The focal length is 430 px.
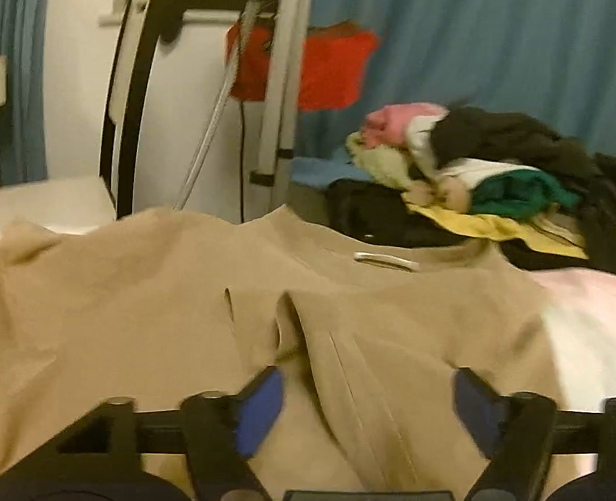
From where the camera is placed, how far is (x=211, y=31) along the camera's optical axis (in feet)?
3.96

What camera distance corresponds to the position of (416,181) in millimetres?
976

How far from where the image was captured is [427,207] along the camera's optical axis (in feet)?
2.98

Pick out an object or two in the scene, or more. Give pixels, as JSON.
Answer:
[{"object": "beige garment", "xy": [228, 309]}, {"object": "white label", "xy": [386, 261]}]

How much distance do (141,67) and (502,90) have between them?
1000mm

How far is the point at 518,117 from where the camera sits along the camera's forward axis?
0.88m

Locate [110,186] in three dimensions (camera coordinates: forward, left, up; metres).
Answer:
(1.088, 0.550, 0.176)

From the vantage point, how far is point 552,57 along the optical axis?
105.9cm

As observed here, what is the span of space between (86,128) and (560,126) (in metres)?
1.63

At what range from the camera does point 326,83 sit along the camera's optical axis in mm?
873

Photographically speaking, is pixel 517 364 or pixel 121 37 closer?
pixel 517 364

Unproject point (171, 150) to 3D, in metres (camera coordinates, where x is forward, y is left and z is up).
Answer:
(1.389, 0.473, 0.339)

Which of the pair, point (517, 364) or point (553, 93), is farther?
point (553, 93)

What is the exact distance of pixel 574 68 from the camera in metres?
1.06

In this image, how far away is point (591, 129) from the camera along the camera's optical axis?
113.2cm

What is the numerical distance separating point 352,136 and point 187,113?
579 millimetres

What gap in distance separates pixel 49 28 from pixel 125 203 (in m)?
0.97
